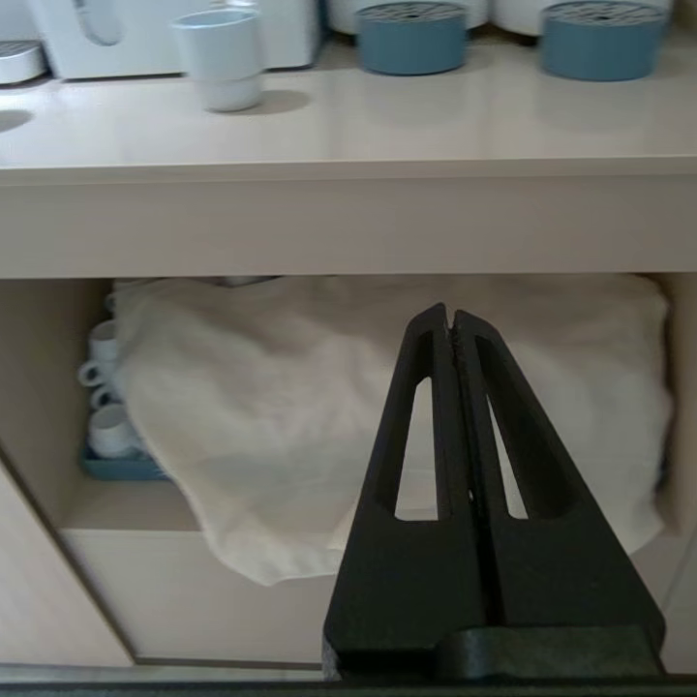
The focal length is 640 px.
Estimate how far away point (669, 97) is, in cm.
58.6
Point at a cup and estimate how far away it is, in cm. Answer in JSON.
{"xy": [216, 32], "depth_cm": 54.8}
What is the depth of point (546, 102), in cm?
58.5
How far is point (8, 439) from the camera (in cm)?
74.1
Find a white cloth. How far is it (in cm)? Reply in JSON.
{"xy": [259, 361], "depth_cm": 81.0}
